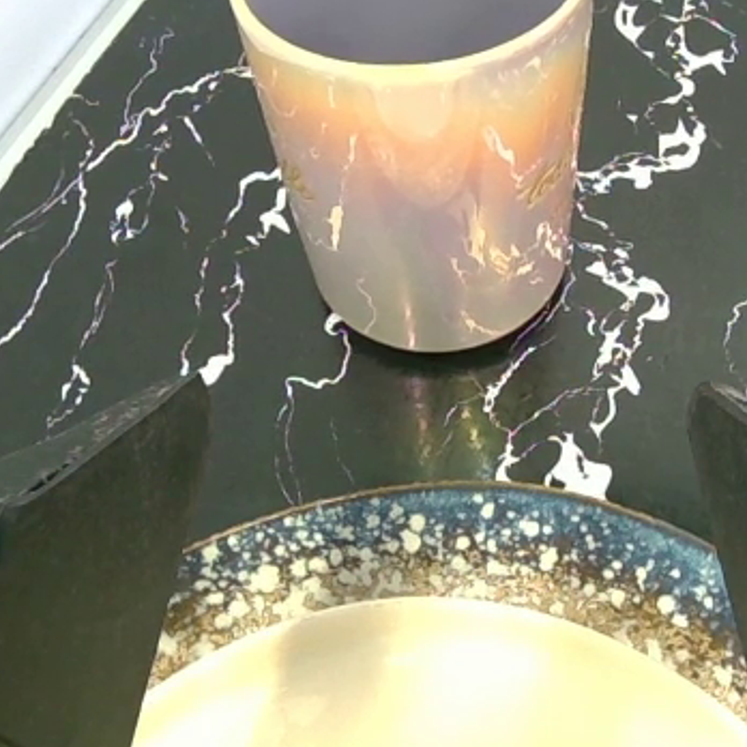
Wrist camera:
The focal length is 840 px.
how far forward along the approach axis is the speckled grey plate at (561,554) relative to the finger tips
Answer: 0.6 cm
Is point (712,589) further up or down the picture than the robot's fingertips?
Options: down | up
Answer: down
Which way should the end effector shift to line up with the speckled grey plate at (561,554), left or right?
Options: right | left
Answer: right
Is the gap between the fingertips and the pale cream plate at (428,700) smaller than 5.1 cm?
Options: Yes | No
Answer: No
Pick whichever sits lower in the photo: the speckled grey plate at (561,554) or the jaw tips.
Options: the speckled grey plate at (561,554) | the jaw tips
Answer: the speckled grey plate at (561,554)
